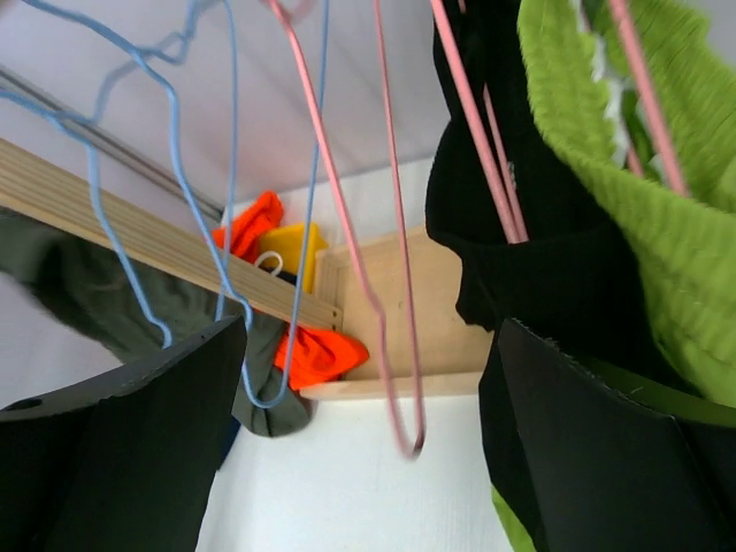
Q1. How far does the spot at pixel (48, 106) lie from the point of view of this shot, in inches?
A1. 29.7 inches

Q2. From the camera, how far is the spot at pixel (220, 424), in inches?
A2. 4.9 inches

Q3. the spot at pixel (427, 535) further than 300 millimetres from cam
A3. yes

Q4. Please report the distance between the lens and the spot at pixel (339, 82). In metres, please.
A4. 0.625 metres

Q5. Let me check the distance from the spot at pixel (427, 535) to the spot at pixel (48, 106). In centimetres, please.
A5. 89.5 centimetres

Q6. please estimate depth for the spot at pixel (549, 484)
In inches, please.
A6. 4.2 inches

